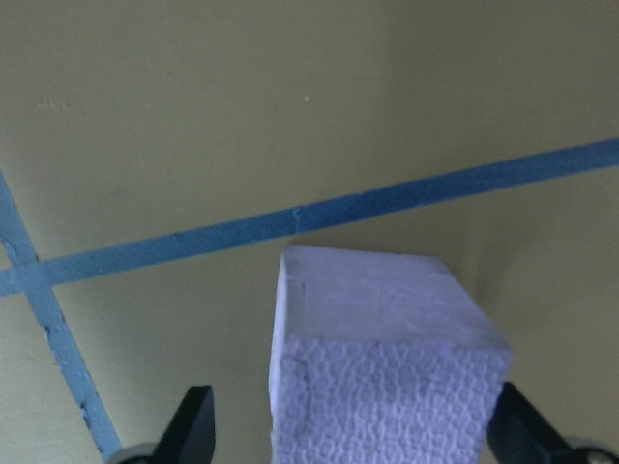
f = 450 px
[INFO] which farther the point at (387, 337) vs the point at (217, 26): the point at (217, 26)
[INFO] which farther the point at (247, 321) vs the point at (482, 30): the point at (247, 321)
[INFO] measured depth of the point at (425, 126): 6.0 inches
[INFO] the point at (293, 140) distance from lens: 6.0 inches
